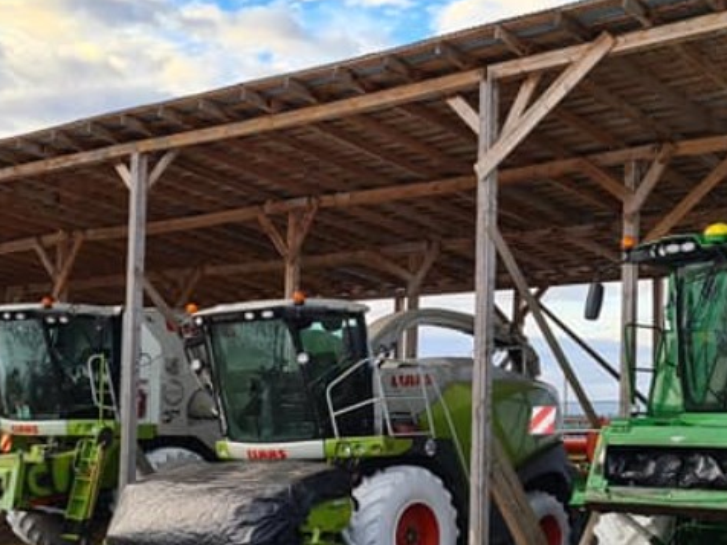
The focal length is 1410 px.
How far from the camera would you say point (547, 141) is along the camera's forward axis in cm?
1349

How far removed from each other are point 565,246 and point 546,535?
18.5ft

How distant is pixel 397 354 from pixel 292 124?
10.2 ft

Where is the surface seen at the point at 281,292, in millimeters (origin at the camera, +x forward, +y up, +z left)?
(23845, -337, 1367)

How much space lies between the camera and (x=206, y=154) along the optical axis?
15117 mm

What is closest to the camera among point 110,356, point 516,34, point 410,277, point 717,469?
point 717,469

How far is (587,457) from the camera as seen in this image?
50.4 feet

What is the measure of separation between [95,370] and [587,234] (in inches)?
237

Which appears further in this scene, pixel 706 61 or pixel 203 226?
pixel 203 226

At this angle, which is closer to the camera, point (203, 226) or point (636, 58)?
point (636, 58)

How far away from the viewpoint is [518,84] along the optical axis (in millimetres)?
11951

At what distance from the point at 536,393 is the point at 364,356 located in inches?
94.9

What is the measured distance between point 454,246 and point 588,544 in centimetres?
817

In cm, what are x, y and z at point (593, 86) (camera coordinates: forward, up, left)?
(1174, 156, -193)

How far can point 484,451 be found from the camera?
36.0 ft

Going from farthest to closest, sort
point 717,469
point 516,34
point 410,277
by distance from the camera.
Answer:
point 410,277 > point 516,34 > point 717,469

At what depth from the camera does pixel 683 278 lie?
10.0 m

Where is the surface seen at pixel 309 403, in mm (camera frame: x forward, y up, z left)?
(12297, -1145, 468)

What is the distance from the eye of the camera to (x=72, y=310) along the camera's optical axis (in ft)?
52.2

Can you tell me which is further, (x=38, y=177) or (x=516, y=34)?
(x=38, y=177)

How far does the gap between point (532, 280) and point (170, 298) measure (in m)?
6.42

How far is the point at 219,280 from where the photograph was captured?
23544 millimetres

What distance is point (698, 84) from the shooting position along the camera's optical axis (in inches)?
455
